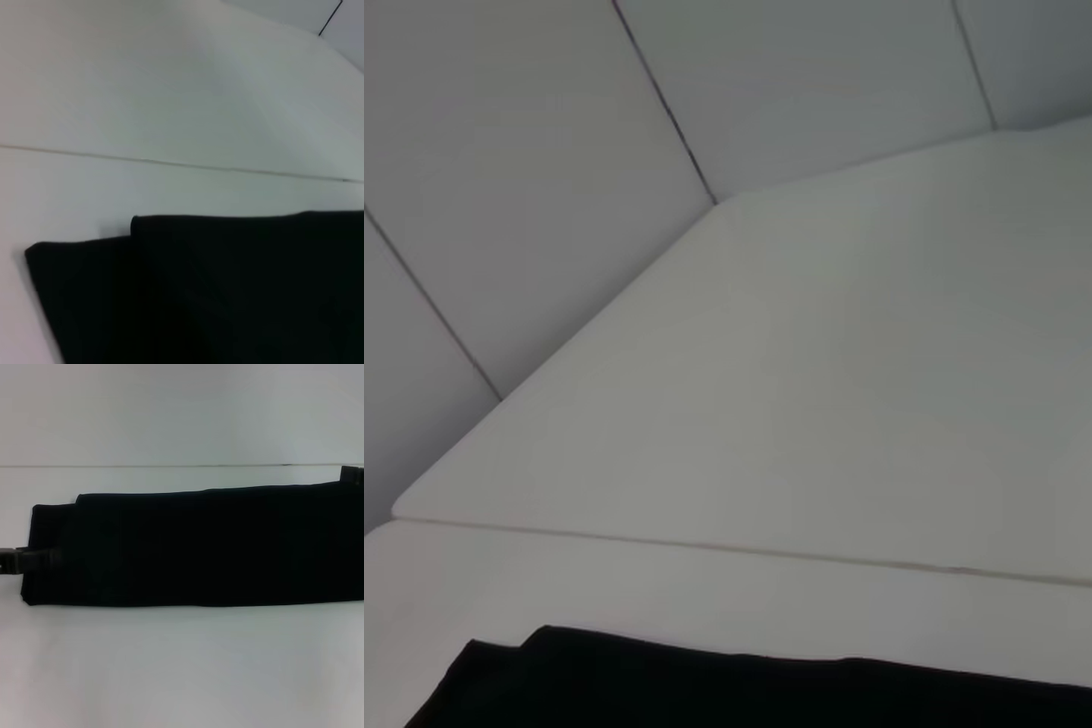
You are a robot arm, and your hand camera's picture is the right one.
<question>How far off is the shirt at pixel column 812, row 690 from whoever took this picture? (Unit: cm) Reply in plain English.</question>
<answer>The shirt at pixel column 812, row 690 lies at roughly 42.1 cm from the camera.</answer>
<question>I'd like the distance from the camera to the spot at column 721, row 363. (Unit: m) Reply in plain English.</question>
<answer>Looking through the camera, the spot at column 721, row 363 is about 0.782 m away.</answer>
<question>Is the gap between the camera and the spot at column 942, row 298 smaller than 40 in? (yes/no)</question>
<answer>Yes.</answer>
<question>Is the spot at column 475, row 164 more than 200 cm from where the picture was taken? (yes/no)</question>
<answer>No.</answer>
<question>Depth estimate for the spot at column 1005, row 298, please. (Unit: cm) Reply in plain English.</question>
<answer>The z-distance from the camera to the spot at column 1005, row 298 is 64.9 cm.</answer>
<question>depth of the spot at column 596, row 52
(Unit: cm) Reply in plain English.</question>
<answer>The distance between the lens and the spot at column 596, row 52 is 106.7 cm.</answer>
